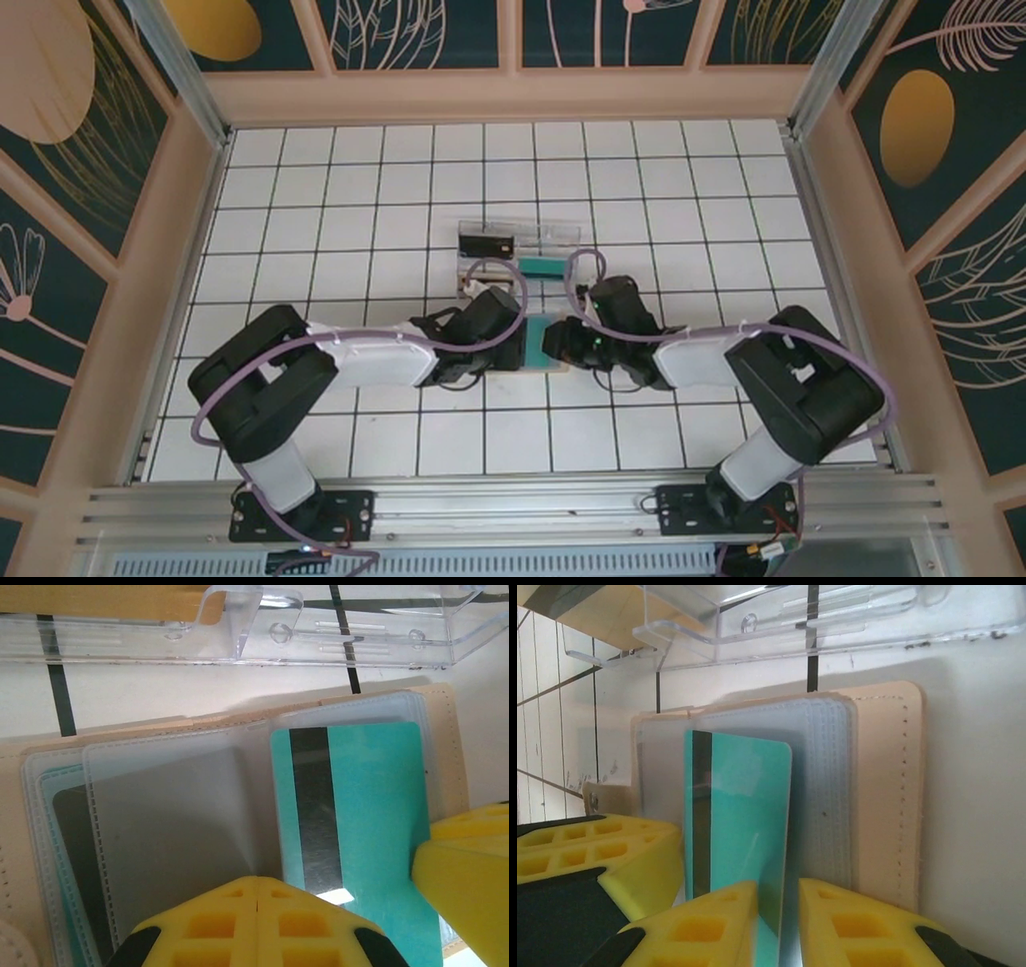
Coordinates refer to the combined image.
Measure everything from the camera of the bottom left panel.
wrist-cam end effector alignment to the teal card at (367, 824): 0.034 m to the right / 0.016 m up
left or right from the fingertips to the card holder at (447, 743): right
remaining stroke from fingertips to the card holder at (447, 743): 0.053 m
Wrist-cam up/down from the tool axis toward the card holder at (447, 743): up
